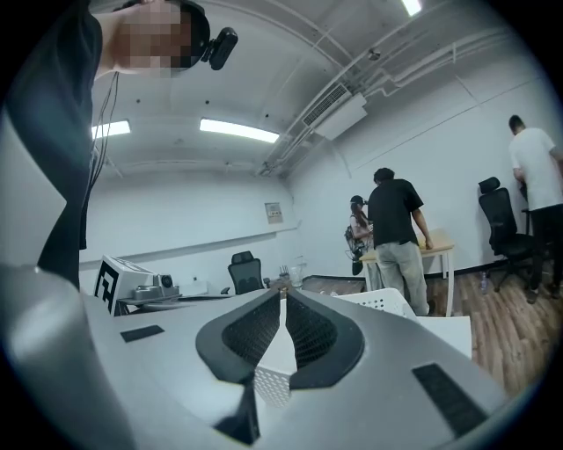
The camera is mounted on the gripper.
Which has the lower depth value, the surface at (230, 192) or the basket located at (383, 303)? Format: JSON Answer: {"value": "basket located at (383, 303)"}
